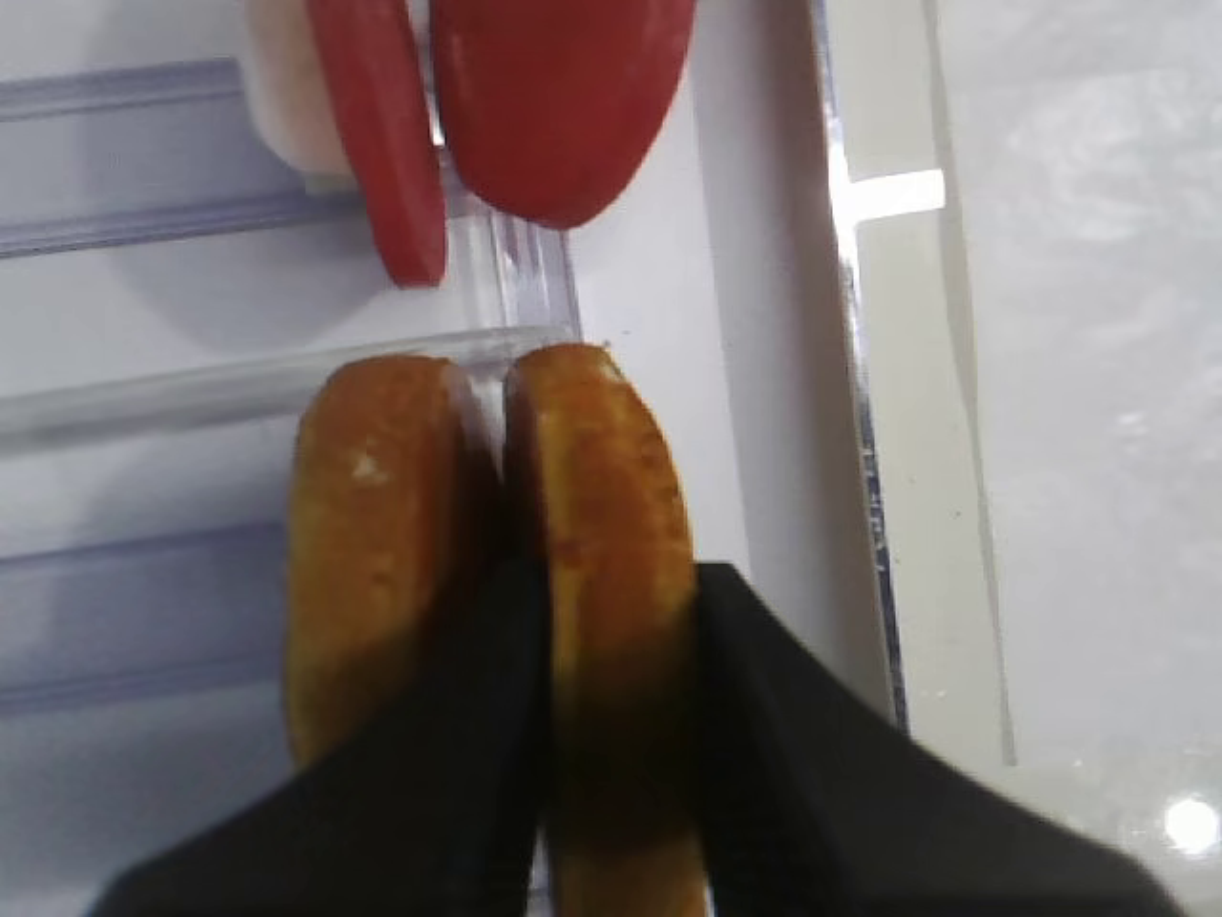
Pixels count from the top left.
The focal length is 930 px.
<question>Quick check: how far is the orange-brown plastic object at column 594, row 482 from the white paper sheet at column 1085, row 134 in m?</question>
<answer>~0.165m</answer>
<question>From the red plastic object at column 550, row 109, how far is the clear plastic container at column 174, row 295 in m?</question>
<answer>~0.101m</answer>
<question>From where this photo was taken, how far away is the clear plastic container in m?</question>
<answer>~0.203m</answer>
